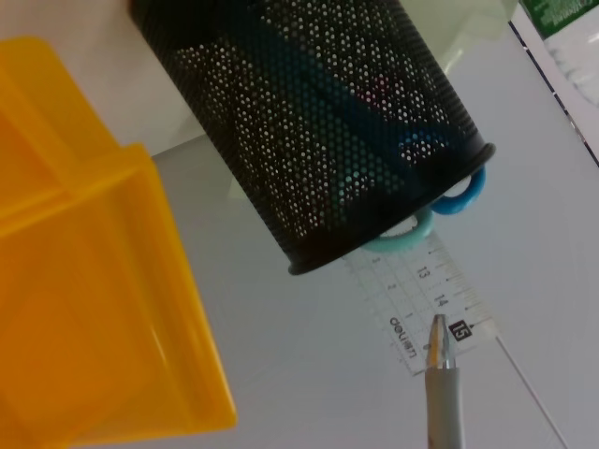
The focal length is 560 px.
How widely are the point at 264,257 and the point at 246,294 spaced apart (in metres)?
0.034

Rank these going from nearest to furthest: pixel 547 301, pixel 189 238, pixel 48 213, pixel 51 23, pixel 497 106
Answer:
pixel 48 213, pixel 51 23, pixel 189 238, pixel 547 301, pixel 497 106

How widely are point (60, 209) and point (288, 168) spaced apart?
0.275ft

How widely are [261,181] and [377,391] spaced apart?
31.4 centimetres

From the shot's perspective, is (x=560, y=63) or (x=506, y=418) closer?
(x=560, y=63)

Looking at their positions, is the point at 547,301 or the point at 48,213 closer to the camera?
the point at 48,213

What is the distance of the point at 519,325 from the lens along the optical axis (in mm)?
579

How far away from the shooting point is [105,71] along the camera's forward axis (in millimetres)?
222

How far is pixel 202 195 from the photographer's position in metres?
0.427

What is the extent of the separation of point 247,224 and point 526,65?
0.548 meters

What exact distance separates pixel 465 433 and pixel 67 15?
45.1 centimetres

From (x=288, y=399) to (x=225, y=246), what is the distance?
0.121m

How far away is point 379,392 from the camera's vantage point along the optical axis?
454 mm

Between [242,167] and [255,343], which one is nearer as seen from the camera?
[242,167]

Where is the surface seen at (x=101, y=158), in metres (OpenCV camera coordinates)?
(-0.037, -0.012, 0.104)

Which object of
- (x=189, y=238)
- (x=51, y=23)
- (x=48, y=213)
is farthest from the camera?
(x=189, y=238)

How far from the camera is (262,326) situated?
1.374ft

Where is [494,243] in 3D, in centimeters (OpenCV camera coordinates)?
(20.0, 1.9, 60.4)

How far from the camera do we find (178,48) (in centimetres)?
18.5

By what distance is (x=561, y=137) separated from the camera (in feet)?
2.544

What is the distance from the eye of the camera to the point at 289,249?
18.9 centimetres

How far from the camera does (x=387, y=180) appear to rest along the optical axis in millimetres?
168

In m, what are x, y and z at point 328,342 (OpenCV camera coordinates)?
(0.017, 0.091, 0.443)
